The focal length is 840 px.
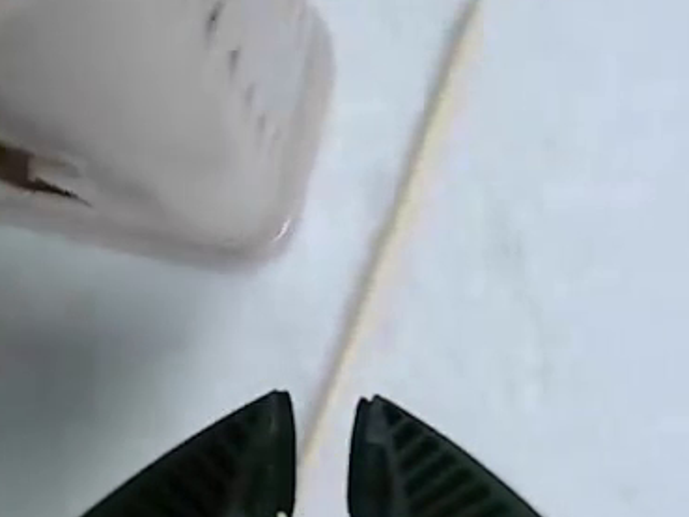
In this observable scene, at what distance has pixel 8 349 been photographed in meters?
0.223

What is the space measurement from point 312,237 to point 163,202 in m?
0.081

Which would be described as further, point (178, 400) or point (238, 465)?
point (178, 400)

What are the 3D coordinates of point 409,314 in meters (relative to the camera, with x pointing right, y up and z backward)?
(0.017, -0.015, -0.218)

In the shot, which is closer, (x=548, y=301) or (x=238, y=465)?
(x=238, y=465)

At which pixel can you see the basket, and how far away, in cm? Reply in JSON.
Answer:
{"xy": [111, 79], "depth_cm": 8.8}

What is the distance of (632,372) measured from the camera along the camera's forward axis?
0.213 m

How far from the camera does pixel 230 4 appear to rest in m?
0.116

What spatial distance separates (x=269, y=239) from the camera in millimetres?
220

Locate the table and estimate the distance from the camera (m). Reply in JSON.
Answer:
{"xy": [671, 153], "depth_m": 0.219}

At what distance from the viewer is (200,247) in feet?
0.734

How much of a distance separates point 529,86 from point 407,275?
0.192ft

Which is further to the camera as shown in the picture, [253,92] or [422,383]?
[422,383]

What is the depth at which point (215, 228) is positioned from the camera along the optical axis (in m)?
0.184

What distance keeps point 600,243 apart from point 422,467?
12.0 cm

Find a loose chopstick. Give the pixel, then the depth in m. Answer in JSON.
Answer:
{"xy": [394, 230], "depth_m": 0.222}

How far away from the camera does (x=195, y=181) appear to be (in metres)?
0.140

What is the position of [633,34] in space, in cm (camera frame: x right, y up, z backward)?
(7.5, 5.8, -22.3)

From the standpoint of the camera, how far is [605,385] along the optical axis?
0.699ft

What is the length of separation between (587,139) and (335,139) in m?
0.066
